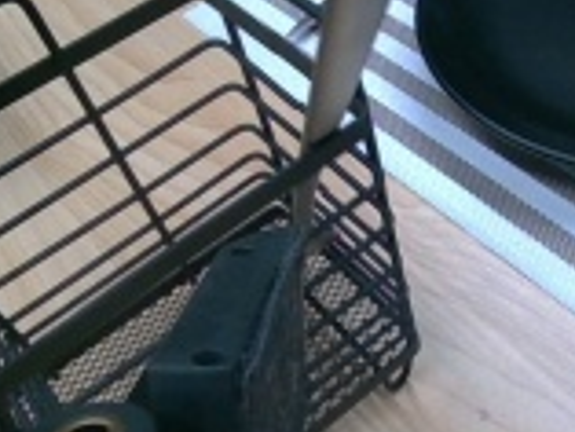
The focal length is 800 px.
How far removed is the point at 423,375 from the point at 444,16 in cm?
16.9

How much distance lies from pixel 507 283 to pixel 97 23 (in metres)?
0.281

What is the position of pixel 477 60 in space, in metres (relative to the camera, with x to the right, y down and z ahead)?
(0.083, -0.068, 0.338)

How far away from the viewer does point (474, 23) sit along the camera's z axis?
1.168 ft

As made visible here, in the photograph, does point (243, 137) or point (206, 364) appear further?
point (243, 137)

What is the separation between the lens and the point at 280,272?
0.088 meters

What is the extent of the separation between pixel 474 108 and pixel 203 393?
0.253 metres

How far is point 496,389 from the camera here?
0.844 feet

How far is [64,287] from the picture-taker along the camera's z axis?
305 millimetres

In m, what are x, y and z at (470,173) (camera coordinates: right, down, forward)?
(0.076, -0.017, 0.320)

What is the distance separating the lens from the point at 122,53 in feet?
1.411

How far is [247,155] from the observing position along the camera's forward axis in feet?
1.141

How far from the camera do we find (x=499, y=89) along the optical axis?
325mm

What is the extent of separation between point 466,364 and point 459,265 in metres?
0.042

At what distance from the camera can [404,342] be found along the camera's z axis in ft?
0.828

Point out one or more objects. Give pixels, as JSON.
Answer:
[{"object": "handle", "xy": [353, 12]}]

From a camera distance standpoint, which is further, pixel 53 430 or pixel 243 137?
pixel 243 137
